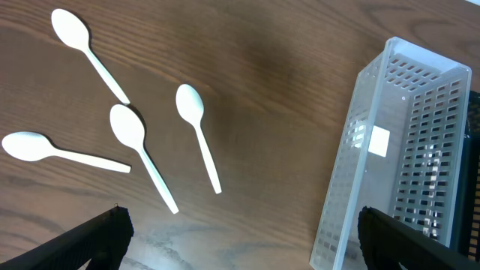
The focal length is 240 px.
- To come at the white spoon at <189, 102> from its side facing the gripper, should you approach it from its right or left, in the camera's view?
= right
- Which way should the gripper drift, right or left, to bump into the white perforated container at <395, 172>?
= right
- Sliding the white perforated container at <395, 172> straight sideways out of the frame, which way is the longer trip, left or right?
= left
